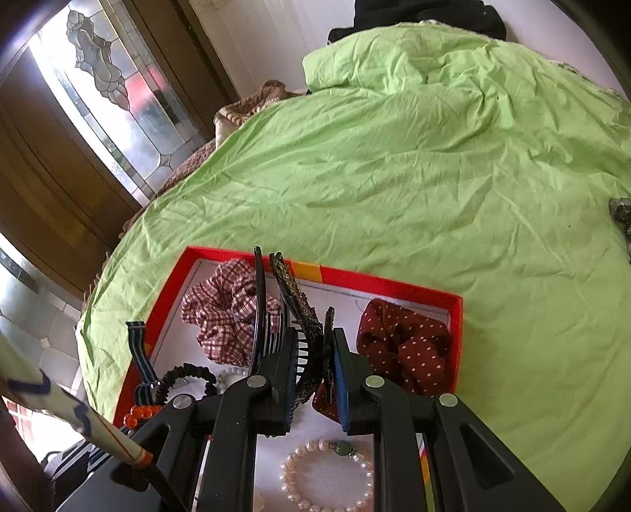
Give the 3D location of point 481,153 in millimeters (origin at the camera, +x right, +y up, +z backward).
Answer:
(239, 167, -247)

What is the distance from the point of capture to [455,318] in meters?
0.149

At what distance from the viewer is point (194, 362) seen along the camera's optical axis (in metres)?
0.195

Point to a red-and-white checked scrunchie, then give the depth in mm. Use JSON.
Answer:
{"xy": [224, 315], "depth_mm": 179}

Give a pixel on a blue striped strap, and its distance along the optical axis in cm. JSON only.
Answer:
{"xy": [140, 355], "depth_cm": 18.3}

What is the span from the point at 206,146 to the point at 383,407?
632 mm

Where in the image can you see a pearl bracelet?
[327, 479]

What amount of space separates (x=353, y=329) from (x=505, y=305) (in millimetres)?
136

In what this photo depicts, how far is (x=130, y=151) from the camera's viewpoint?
57.9cm

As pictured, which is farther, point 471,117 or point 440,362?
point 471,117

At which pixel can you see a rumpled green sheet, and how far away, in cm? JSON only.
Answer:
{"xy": [394, 177], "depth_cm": 25.7}

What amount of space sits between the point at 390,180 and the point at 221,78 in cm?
92.0

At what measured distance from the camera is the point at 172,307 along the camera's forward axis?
22.7 cm

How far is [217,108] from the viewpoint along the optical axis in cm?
76.5

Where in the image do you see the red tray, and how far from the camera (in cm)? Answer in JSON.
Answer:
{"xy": [456, 335], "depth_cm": 13.8}

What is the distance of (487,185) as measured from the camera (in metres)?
0.222

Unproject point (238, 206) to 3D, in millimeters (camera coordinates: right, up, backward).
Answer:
(-94, 84, -297)

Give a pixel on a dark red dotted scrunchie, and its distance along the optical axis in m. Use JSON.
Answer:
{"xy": [406, 346], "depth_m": 0.136}

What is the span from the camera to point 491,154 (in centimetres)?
24.2

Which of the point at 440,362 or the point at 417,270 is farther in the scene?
the point at 417,270

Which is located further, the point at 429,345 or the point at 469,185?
the point at 469,185

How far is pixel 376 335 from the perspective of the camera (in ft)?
0.475

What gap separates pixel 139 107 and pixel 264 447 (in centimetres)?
96.7
